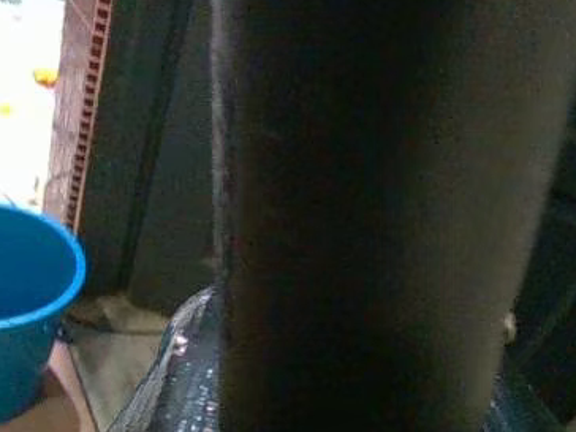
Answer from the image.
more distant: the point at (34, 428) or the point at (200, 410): The point at (34, 428).
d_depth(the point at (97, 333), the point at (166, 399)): 107.7 centimeters.
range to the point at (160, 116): 100.2 centimeters.
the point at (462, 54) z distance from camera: 6.2 centimeters.
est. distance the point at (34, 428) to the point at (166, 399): 101.0 centimeters.
